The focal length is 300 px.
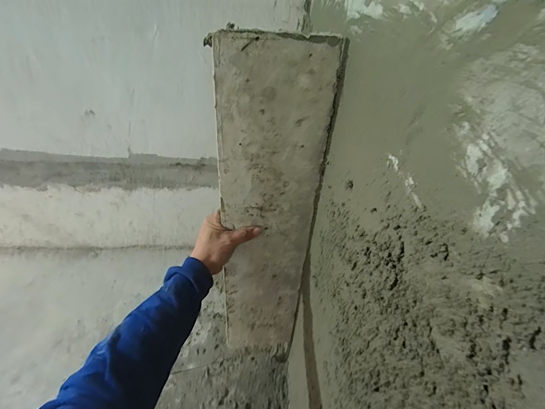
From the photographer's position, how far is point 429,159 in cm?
20.0

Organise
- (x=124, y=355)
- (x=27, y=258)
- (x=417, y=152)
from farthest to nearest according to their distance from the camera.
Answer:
(x=27, y=258)
(x=124, y=355)
(x=417, y=152)

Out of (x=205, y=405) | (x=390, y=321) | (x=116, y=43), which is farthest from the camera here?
(x=205, y=405)

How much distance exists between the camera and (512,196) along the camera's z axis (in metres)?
0.139

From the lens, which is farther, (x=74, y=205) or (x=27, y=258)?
(x=27, y=258)

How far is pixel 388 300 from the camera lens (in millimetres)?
245

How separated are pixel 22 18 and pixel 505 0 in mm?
818

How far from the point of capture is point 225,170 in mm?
443

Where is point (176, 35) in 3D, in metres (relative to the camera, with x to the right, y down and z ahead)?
(-0.196, -0.343, 0.617)

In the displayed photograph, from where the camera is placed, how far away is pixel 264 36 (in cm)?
34.4

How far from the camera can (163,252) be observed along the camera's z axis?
105.5 cm

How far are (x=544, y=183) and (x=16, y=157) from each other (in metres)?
1.032

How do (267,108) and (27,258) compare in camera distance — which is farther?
(27,258)

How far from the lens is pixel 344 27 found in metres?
0.377

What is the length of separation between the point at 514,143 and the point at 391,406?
210mm

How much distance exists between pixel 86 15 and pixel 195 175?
0.418m

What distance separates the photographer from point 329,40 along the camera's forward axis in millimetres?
359

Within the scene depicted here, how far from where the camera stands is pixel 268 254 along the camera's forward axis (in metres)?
0.563

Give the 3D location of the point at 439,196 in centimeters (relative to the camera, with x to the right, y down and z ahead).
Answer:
(10.4, -0.5, 18.8)

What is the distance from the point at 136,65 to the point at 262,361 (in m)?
0.778

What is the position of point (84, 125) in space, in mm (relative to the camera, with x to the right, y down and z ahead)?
(-460, -193, 743)

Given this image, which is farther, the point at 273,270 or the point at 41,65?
the point at 41,65

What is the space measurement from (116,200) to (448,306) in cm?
92.3
